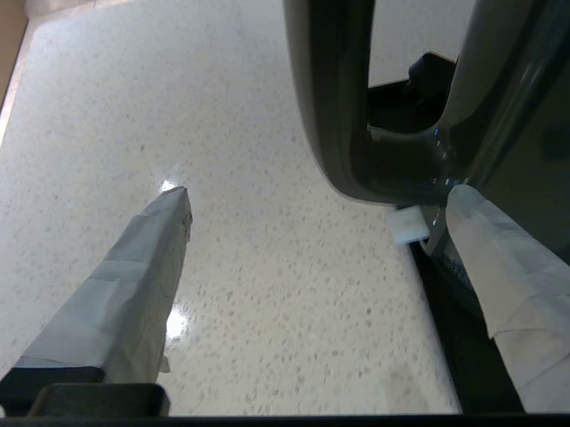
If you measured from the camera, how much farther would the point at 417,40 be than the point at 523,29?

234 millimeters

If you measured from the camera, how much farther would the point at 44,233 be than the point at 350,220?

44 millimeters

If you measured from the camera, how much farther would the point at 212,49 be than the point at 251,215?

96 millimeters

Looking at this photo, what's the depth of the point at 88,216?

305 millimeters

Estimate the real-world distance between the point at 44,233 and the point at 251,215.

170 millimeters

